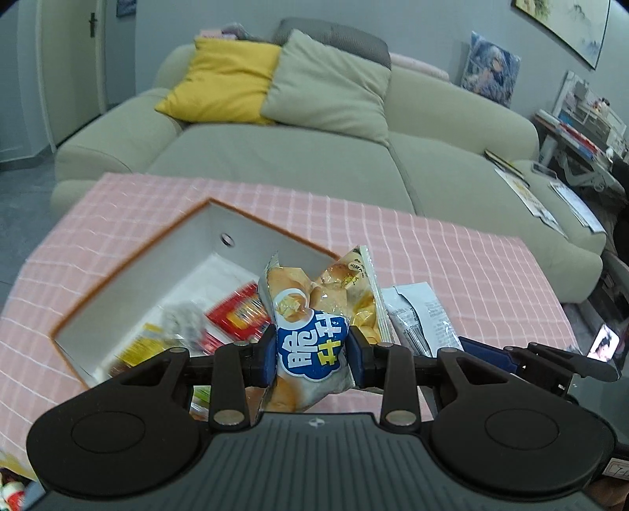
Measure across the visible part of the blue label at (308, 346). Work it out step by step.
Physical size ≈ 3.0 cm
Edge pixels: (303, 376), (316, 311)
Apparent size = √((316 − 303)² + (376 − 311)²) = 66 px
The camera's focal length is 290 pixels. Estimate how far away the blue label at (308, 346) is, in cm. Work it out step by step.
Depth = focal length × physical size ÷ apparent size = 290 × 3.0 ÷ 66 = 13.2 cm
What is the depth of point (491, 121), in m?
1.113
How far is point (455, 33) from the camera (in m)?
0.953
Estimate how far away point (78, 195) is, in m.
0.559
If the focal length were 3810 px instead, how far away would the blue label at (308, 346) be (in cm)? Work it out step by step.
Depth = focal length × physical size ÷ apparent size = 3810 × 3.0 ÷ 66 = 173.2 cm
